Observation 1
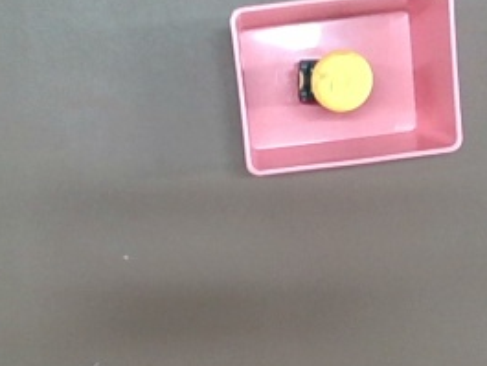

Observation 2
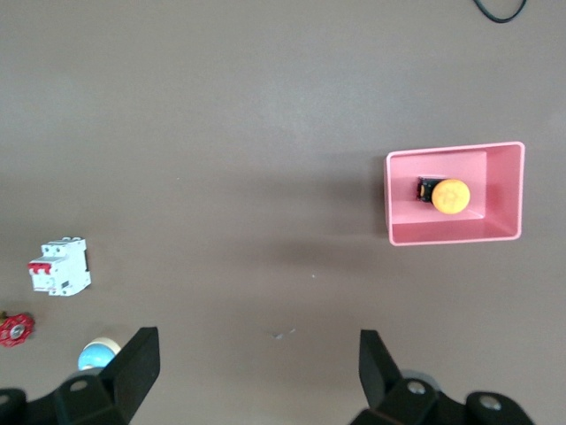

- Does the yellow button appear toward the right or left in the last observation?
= right
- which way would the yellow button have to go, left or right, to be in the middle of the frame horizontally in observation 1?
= left
